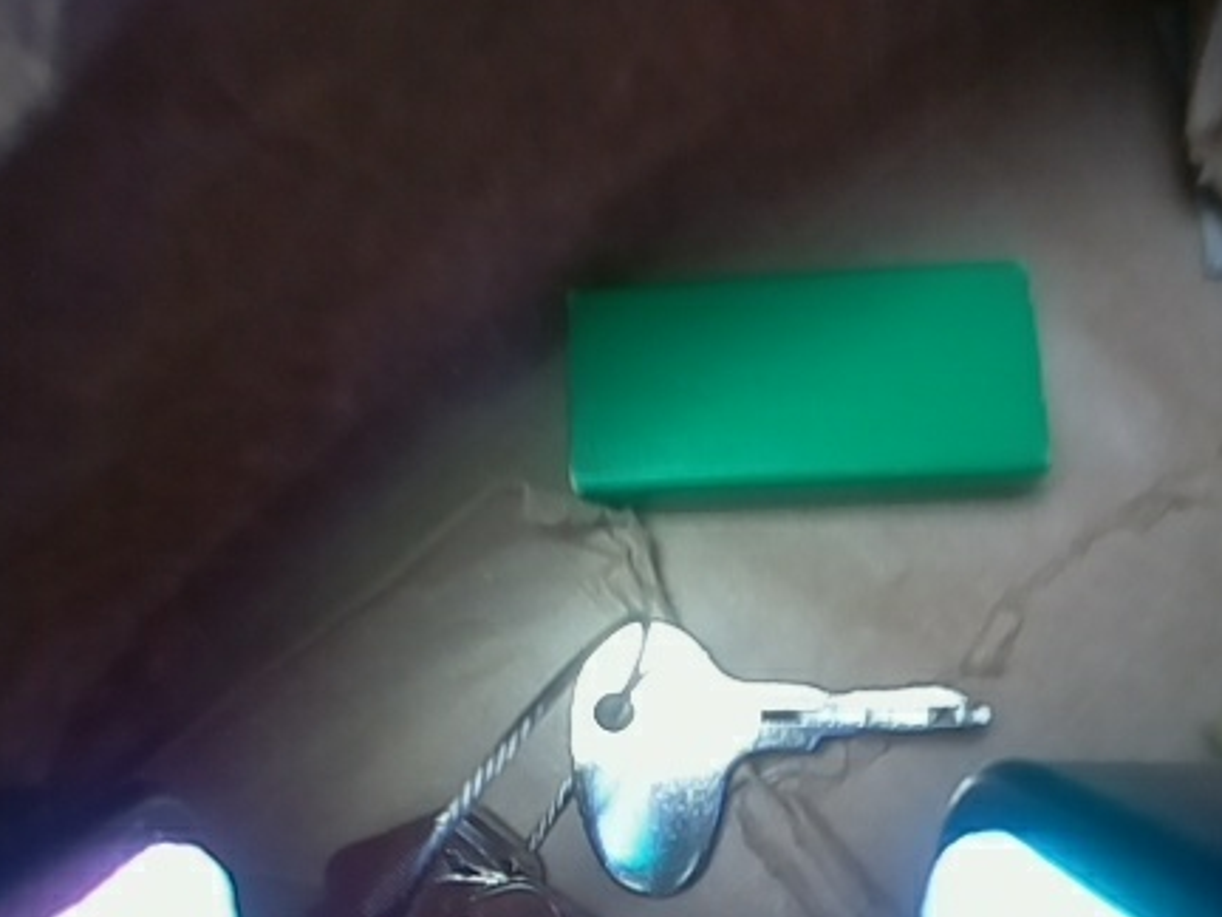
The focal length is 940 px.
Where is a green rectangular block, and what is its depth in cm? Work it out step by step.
Location: (858, 383)
Edge pixels: (571, 397), (1040, 374)
Size in the image = sqrt((1040 - 571)^2 + (397 - 374)^2) = 470 px
Real size ≈ 5.9 cm
Depth = focal length * real size / size in the image = 940 * 5.9 / 470 = 11.8 cm
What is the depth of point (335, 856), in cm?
12.6
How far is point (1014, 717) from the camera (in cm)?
11.7
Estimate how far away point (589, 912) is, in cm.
11.8
